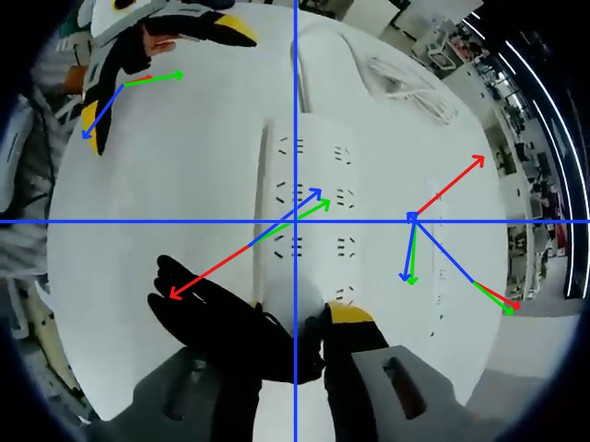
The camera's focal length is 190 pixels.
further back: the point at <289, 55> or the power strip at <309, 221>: The point at <289, 55>
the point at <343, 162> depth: 18.3 cm
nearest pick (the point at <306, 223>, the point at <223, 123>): The point at <306, 223>
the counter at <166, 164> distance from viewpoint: 16.6 cm
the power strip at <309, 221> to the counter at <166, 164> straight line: 15.7 cm
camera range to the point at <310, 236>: 16.0 cm
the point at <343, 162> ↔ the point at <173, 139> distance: 18.4 cm
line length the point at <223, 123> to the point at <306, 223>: 14.5 cm
